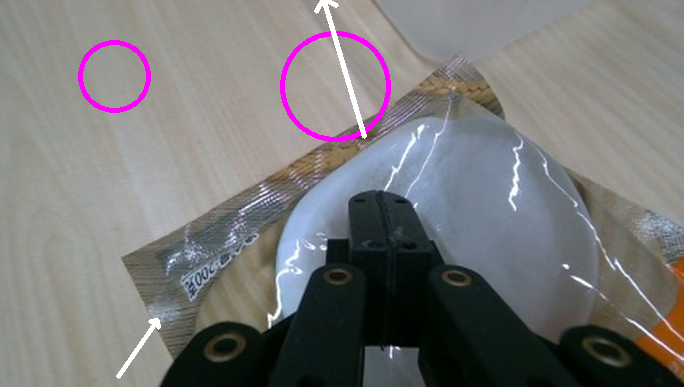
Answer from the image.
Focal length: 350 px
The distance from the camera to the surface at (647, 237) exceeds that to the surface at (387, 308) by 0.03 meters.
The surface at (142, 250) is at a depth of 0.14 meters.
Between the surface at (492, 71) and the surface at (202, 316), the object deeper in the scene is the surface at (492, 71).
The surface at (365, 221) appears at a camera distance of 0.09 meters.
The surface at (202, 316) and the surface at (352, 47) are 0.13 meters apart.
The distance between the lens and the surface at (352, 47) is 0.17 meters.
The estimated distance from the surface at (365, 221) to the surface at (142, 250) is 0.10 meters.
